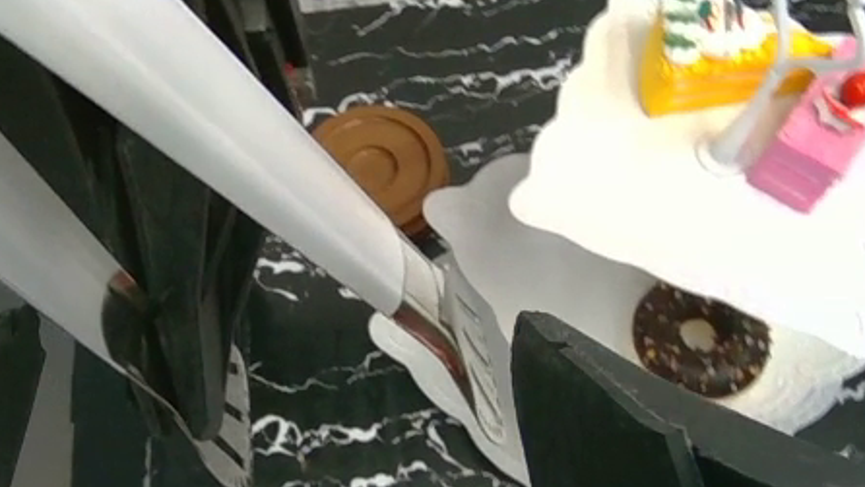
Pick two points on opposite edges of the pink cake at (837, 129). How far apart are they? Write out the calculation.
Physical span ~ 2.9 cm
Edge pixels: (798, 101), (863, 147)
Span in the image = sqrt((863 - 798)**2 + (147 - 101)**2) = 80 px
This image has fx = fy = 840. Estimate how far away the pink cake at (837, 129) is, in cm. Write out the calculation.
Depth = focal length * physical span / span in the image = 840 * 2.9 / 80 = 30.4 cm
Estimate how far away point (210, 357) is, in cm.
19.5
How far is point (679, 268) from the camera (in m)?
0.329
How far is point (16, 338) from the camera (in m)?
0.138
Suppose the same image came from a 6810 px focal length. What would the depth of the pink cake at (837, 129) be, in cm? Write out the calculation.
Depth = focal length * physical span / span in the image = 6810 * 2.9 / 80 = 246.9 cm
